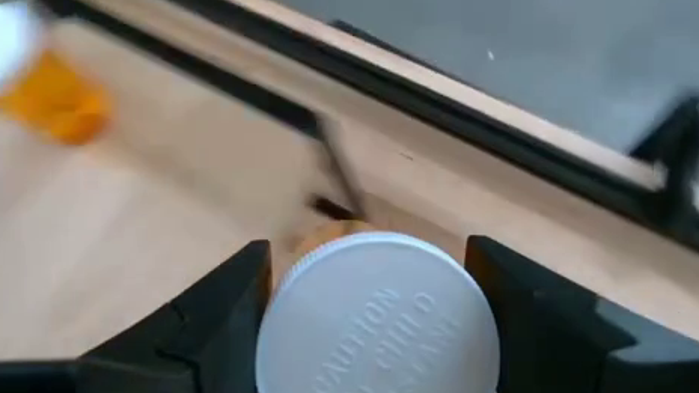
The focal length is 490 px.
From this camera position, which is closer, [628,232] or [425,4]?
[628,232]

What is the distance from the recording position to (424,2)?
4.695 ft

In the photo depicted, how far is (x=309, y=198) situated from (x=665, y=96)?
1349 millimetres

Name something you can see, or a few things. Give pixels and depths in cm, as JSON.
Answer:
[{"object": "white cap", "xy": [376, 343], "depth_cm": 8.9}]

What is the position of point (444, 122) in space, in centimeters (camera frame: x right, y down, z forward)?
(7.3, -5.7, 37.8)

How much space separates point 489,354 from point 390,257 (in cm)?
2.5

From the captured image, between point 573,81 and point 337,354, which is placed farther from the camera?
point 573,81

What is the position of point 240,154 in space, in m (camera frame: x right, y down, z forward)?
(-0.054, -0.021, 0.239)

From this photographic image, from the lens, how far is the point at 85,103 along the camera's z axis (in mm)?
242

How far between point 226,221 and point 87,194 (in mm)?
79

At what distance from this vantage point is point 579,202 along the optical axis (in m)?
0.350

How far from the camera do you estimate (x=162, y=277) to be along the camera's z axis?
22.5 cm

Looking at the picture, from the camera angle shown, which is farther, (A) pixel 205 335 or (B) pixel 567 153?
(B) pixel 567 153

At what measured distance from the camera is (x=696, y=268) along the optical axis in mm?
327

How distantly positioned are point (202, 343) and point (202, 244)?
0.172 m

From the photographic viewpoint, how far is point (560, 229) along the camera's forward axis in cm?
34.7

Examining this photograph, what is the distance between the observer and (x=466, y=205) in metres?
0.363

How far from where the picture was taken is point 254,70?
1.397ft
